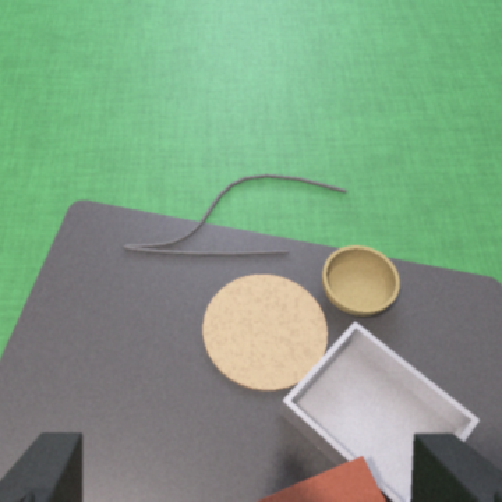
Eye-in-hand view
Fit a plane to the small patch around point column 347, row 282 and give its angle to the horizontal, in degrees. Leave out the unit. 0
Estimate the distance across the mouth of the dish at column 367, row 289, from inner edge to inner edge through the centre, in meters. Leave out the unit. 0.054
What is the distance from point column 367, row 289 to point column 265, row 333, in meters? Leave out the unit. 0.093
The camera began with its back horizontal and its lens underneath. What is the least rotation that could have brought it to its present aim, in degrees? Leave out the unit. 32
